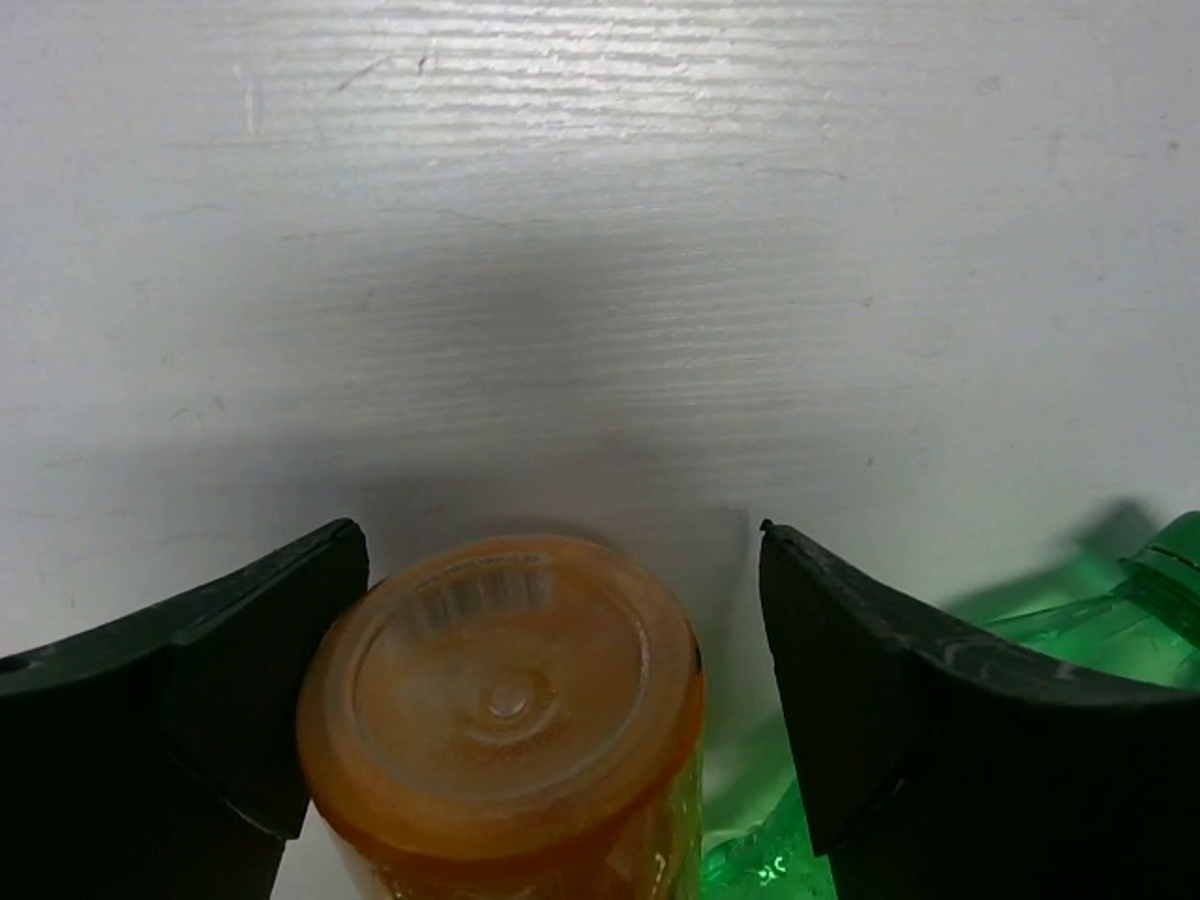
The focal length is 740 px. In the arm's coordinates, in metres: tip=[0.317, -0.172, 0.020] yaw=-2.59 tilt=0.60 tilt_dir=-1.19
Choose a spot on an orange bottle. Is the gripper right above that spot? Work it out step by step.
Orange bottle: pixel (501, 711)
Spot straight below the gripper: (559, 539)
Offset right in the picture ≈ -0.011 m
Offset up in the picture ≈ -0.007 m
Picture right, in the arm's axes = (cos(yaw), sin(yaw)) = (cos(-2.59), sin(-2.59)) = (-0.852, -0.524)
Picture up, in the arm's axes = (-sin(yaw), cos(yaw)) = (0.524, -0.852)
Move = offset right × picture right + offset up × picture up = -0.011 × (-0.852, -0.524) + (-0.007) × (0.524, -0.852) = (0.006, 0.012) m
New position = tip + move = (0.317, -0.172) + (0.006, 0.012) = (0.323, -0.160) m
Distance to move = √(0.006² + 0.012²) = 0.013 m
Lined up (within 0.02 m)? 0.013 < 0.02, so yes
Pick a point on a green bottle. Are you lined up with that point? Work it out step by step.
Green bottle: pixel (1135, 629)
Spot straight below the gripper: (559, 539)
Offset right in the picture ≈ 0.119 m
Offset up in the picture ≈ -0.020 m
Picture right, in the arm's axes = (cos(yaw), sin(yaw)) = (cos(-2.59), sin(-2.59)) = (-0.852, -0.524)
Picture up, in the arm's axes = (-sin(yaw), cos(yaw)) = (0.524, -0.852)
Move = offset right × picture right + offset up × picture up = 0.119 × (-0.852, -0.524) + (-0.020) × (0.524, -0.852) = (-0.112, -0.045) m
New position = tip + move = (0.317, -0.172) + (-0.112, -0.045) = (0.205, -0.217) m
Distance to move = √((-0.112)² + (-0.045)²) = 0.121 m
Lined up (within 0.02 m)? 0.121 ≥ 0.02, so no
